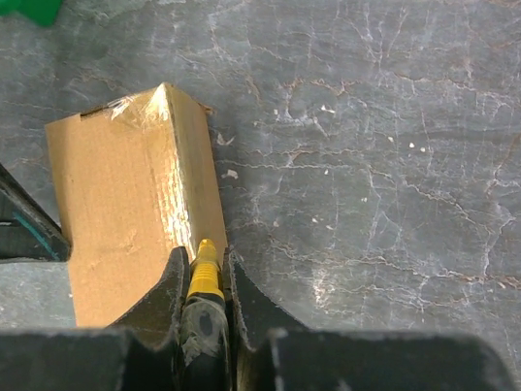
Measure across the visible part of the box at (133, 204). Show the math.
Actual size ~ 10.2 cm
Edge pixels: (60, 216), (217, 191)
Size in pixels = sqrt((217 - 60)**2 + (216 - 191)**2) = 159 px
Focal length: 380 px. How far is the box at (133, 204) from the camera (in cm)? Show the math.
Distance from the camera = focal length * actual size / size in pixels = 380 * 10.2 / 159 = 24.4 cm
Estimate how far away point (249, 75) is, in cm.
26.2
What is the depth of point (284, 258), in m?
0.259
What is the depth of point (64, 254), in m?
0.235
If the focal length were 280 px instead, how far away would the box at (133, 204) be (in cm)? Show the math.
Distance from the camera = focal length * actual size / size in pixels = 280 * 10.2 / 159 = 18.0 cm
